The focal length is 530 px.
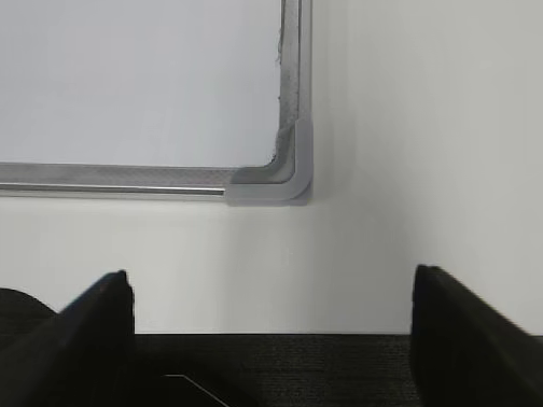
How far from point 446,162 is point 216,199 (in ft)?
0.430

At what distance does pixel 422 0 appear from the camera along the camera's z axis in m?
0.315

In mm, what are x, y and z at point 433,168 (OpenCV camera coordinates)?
(91, -20, 296)

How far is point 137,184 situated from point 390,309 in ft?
0.502

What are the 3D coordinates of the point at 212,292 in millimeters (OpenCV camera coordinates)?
(-32, 48, 288)

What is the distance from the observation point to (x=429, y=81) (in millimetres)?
305

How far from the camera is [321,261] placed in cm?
28.9

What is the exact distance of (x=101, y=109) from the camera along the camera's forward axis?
30.7 cm

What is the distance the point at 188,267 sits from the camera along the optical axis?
291 millimetres

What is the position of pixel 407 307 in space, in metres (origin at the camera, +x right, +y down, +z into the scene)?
(0.073, 0.055, 0.283)

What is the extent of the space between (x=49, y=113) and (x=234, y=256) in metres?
0.136

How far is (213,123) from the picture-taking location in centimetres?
30.2

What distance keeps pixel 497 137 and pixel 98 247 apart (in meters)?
0.231

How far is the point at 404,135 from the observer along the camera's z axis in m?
0.300

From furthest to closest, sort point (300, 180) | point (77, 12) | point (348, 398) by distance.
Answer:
point (348, 398) > point (77, 12) > point (300, 180)

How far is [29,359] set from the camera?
0.083 m

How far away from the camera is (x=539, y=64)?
0.305 m

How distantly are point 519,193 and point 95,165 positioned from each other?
0.237m

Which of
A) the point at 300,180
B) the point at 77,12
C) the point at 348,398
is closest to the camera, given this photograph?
the point at 300,180

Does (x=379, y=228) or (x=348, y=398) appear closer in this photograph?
(x=379, y=228)

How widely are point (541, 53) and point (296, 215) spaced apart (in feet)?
0.559

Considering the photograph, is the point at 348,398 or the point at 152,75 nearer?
the point at 152,75

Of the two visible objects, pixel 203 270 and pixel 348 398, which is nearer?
pixel 203 270
